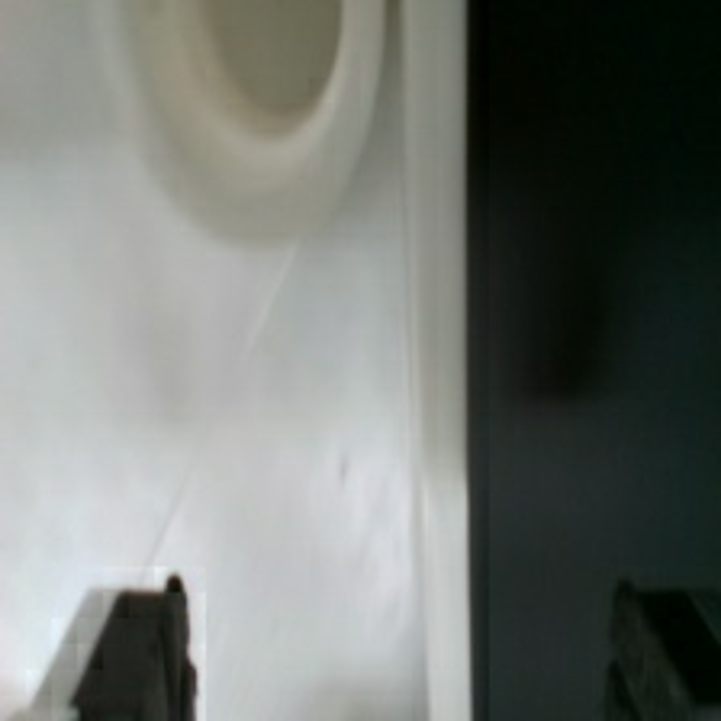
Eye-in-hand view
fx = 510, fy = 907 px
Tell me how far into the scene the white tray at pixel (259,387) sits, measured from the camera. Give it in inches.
4.0
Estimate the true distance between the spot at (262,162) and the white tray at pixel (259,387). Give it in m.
0.026
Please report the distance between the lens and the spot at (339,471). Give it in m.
0.107
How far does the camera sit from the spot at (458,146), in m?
0.092
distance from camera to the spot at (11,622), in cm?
11.7
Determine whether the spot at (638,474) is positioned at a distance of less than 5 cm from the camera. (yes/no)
No.
